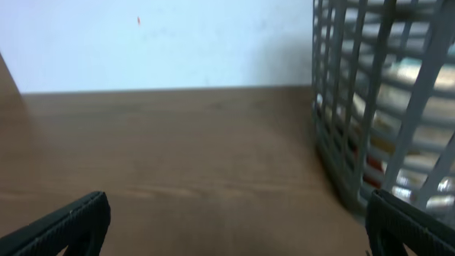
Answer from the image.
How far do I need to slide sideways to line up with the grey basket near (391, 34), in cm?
12 cm to the right.
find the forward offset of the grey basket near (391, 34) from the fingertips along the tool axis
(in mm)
109 mm.
